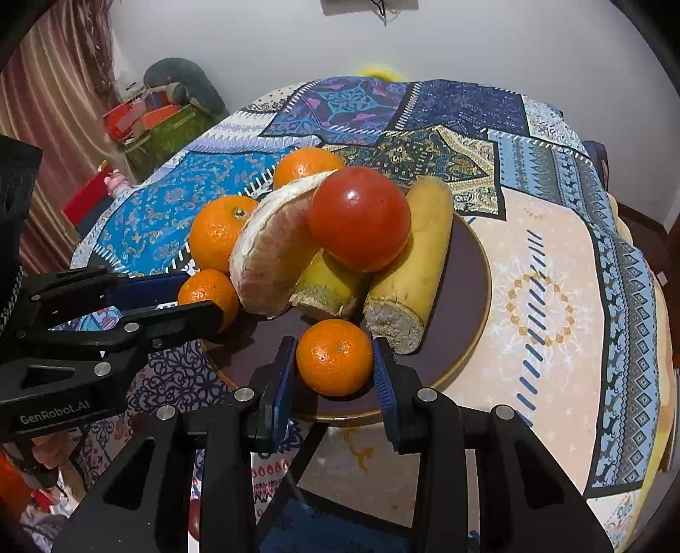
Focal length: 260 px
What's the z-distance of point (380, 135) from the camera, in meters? 0.325
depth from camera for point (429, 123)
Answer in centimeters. 30.6
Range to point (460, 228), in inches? 6.4
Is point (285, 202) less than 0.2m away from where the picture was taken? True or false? True.
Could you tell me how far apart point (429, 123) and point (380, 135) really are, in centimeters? 7.5
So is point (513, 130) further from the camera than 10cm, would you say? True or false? True.
